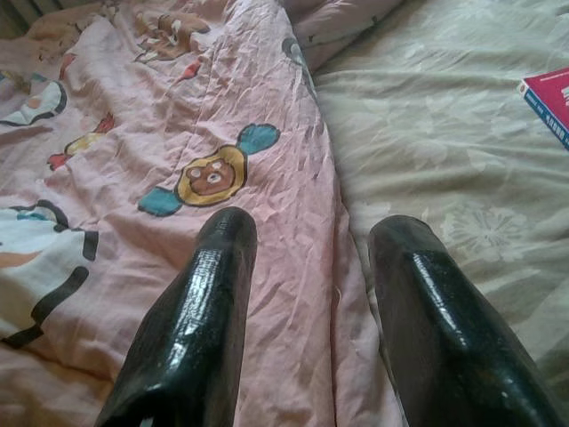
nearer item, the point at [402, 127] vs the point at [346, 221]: the point at [346, 221]
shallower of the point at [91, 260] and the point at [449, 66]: the point at [91, 260]
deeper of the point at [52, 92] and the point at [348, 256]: the point at [52, 92]
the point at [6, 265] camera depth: 241 mm
